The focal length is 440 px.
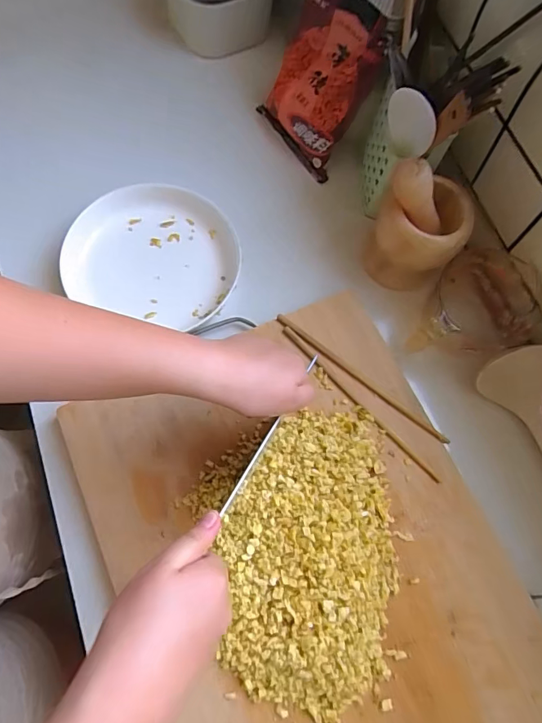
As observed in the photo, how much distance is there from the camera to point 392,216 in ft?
1.553

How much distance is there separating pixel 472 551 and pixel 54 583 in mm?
522

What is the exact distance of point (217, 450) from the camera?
461 mm

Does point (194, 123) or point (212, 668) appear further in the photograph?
point (194, 123)

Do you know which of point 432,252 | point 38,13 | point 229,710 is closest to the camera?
point 229,710

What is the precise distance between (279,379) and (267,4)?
1.803 ft

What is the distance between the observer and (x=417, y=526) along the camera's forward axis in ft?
1.467

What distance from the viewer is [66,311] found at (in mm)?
293

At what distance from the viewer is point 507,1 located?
414 millimetres

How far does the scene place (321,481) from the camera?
0.434 metres

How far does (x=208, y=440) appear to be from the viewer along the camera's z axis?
1.530ft

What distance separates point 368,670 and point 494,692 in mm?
117

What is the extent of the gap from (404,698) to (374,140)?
1.965 feet

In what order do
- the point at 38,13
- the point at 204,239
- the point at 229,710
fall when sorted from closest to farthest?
the point at 229,710 < the point at 204,239 < the point at 38,13

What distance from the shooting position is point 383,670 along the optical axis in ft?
1.314

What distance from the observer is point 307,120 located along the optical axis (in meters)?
0.553

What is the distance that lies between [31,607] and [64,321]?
0.470 m

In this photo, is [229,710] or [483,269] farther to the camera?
[483,269]

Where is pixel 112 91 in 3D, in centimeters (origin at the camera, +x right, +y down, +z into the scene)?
(-26.9, -45.8, 74.2)

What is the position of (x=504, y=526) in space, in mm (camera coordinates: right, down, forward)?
(259, 183, 486)

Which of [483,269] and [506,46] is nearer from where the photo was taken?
[506,46]

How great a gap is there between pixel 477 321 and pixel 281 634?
39.2 cm

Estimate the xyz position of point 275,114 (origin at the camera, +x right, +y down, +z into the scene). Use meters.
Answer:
(0.006, -0.340, 0.603)
